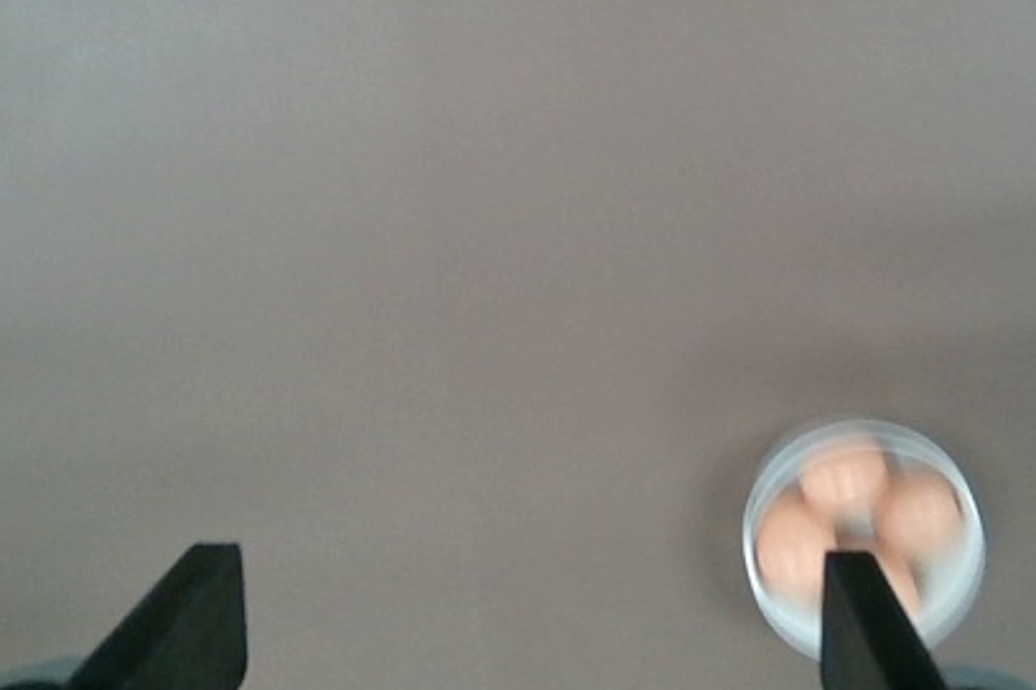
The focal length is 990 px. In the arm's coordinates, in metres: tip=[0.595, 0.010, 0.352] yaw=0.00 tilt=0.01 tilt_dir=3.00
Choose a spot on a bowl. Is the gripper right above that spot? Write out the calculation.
Bowl: at (861, 530)
Where the gripper would land: (588, 250)
Offset right in the image ≈ 0.134 m
Offset up in the image ≈ -0.137 m
Image right, in the arm's axes = (cos(yaw), sin(yaw)) = (cos(0.00), sin(0.00)) = (1.000, 0.000)
Image up, in the arm's axes = (-sin(yaw), cos(yaw)) = (0.000, 1.000)
Move = offset right × image right + offset up × image up = 0.134 × (1.000, 0.000) + (-0.137) × (0.000, 1.000) = (0.134, -0.137) m
Target = tip + move = (0.595, 0.010) + (0.134, -0.137) = (0.729, -0.127) m
Distance to move = √(0.134² + (-0.137)²) = 0.192 m
Lined up (within 0.02 m)? 0.192 ≥ 0.02, so no
